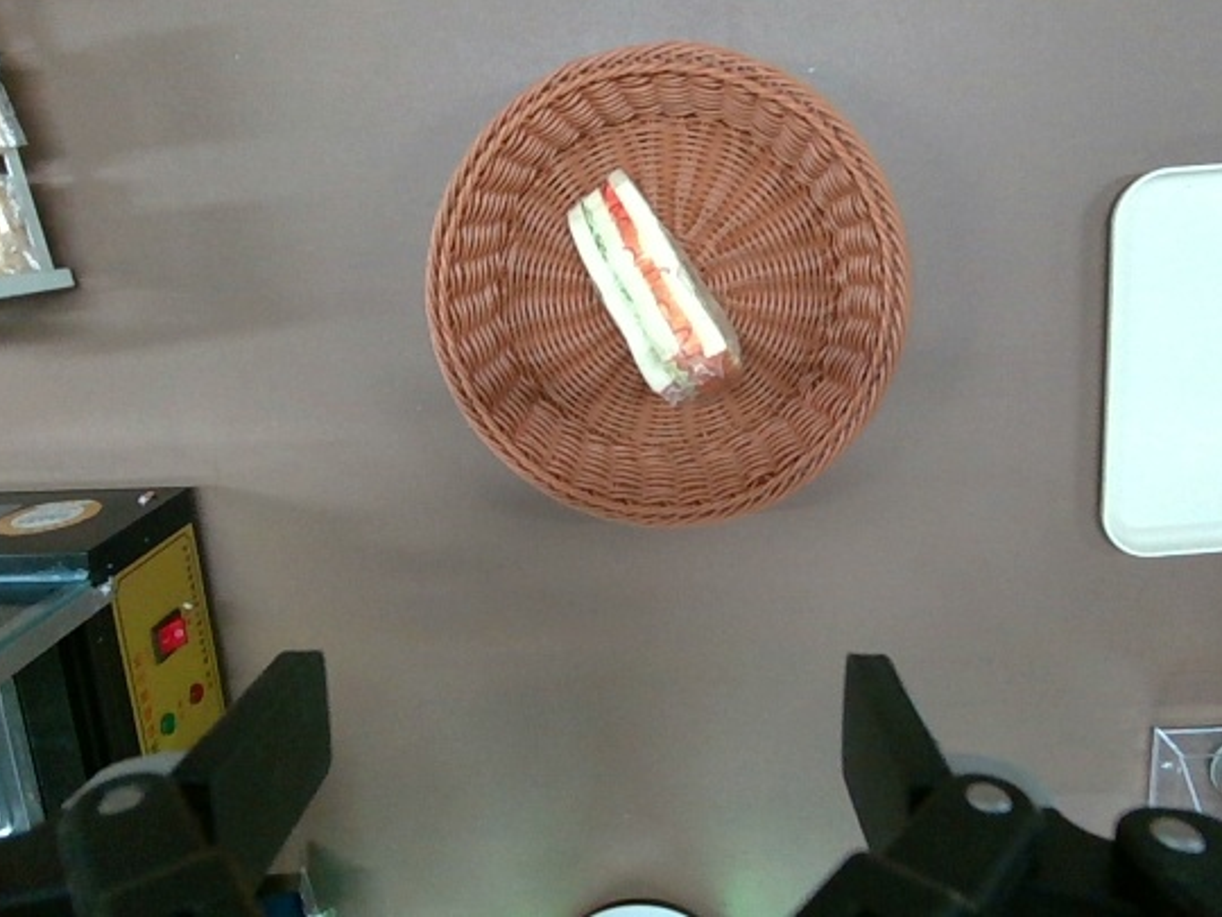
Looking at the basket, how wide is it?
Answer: Something like 294 mm.
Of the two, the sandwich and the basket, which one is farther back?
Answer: The basket, by depth.
